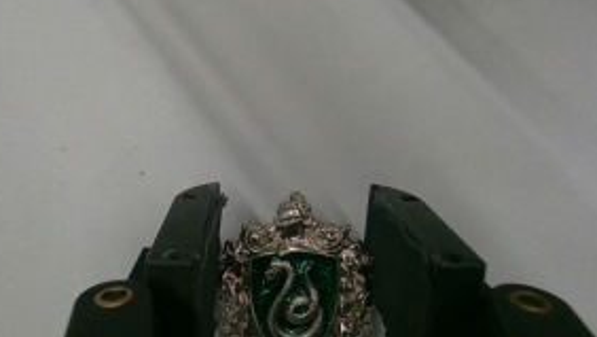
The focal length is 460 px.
[request] Would you say the small silver crest badge located at column 293, row 291 sits under 4cm away from the camera?
A: Yes B: No
[reply] B
[request] What distance separates the point at column 485, row 308 from the camera?
A: 5cm B: 2cm C: 3cm D: 7cm
[reply] D
[request] Which is nearer to the camera, would you say: the point at column 210, row 304 or the point at column 492, row 272?
A: the point at column 492, row 272 B: the point at column 210, row 304
[reply] B
